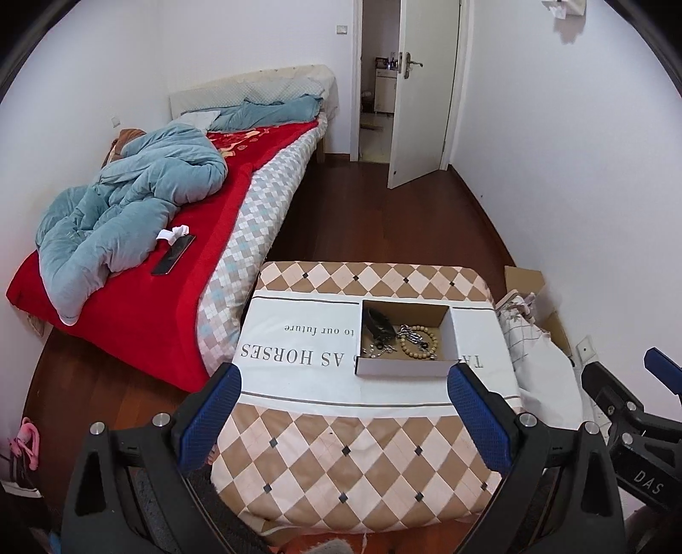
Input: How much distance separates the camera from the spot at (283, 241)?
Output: 1.44 metres
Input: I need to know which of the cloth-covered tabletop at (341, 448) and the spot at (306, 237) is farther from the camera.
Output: the spot at (306, 237)
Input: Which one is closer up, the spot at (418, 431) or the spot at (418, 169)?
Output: the spot at (418, 431)
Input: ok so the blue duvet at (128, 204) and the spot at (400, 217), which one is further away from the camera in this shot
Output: the spot at (400, 217)
